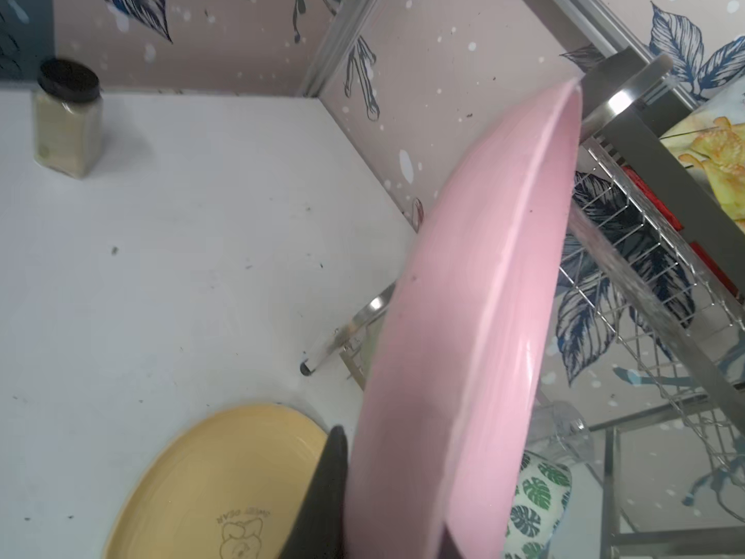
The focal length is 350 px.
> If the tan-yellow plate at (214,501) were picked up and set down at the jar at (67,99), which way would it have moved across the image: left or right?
left
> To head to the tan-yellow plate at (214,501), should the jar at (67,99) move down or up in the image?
down
